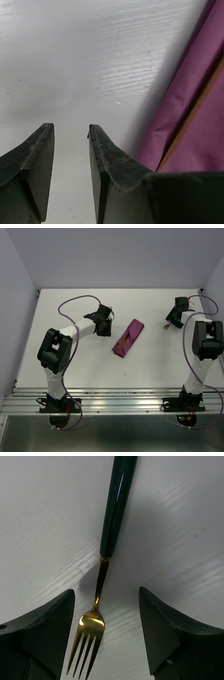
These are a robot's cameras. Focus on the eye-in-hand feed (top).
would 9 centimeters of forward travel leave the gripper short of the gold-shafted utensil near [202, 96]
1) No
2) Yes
1) No
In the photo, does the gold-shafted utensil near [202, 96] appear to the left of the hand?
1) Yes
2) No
2) No
